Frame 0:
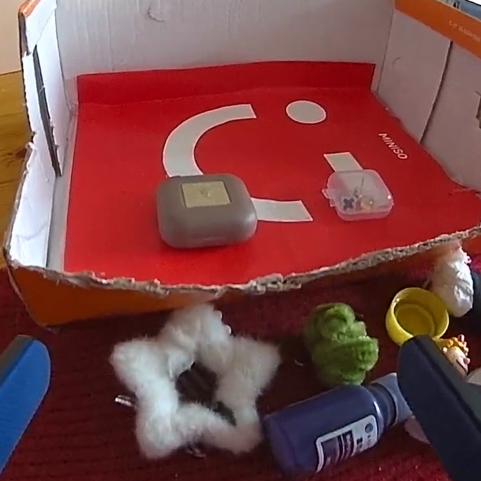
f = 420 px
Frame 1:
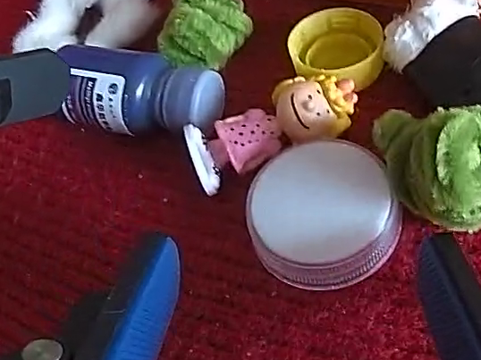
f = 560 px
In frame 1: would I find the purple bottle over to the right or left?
left
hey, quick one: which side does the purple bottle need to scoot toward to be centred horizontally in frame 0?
left
